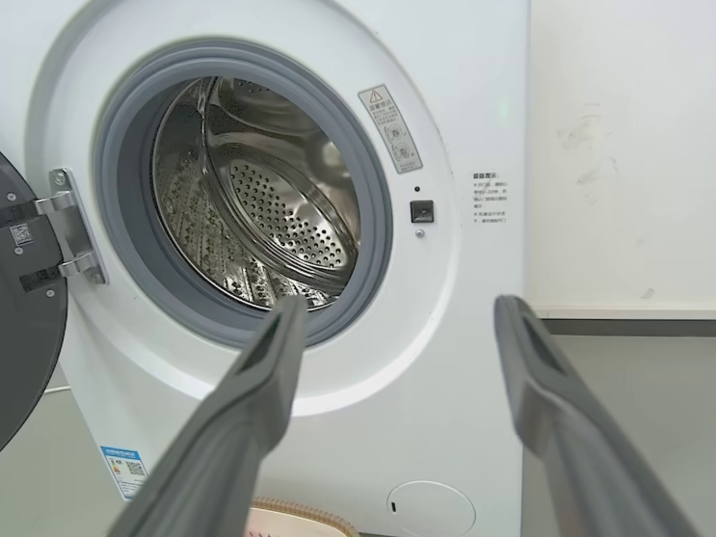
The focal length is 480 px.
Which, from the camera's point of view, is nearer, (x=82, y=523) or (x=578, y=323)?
(x=82, y=523)

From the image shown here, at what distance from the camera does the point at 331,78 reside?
43.7 cm

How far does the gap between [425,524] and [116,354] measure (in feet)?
1.516

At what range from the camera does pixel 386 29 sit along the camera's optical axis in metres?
0.389

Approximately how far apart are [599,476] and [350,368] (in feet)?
1.646

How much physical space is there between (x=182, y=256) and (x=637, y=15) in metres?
0.883

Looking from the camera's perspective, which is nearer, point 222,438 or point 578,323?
point 222,438

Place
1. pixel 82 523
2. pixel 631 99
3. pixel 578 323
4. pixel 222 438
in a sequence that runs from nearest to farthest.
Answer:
pixel 222 438, pixel 82 523, pixel 631 99, pixel 578 323

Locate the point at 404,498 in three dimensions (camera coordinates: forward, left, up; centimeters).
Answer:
(60.1, -5.9, -29.8)

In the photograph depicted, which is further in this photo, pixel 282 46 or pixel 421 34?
pixel 282 46

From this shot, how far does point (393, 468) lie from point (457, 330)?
8.69 inches

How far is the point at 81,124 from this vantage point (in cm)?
53.5

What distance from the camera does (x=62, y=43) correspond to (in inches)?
19.15

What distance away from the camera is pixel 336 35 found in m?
0.417

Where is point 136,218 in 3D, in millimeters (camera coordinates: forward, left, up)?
(591, 266, 60)

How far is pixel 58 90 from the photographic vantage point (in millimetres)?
523

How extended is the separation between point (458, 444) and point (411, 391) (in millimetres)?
89

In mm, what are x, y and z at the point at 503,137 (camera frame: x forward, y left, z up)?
(396, -122, 111)

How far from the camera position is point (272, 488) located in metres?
0.656

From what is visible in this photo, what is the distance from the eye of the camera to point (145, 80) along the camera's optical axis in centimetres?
49.0

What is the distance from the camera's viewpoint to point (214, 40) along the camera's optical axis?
45.5 centimetres

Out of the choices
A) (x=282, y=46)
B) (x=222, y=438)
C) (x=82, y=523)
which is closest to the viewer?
(x=222, y=438)

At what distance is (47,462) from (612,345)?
3.933ft
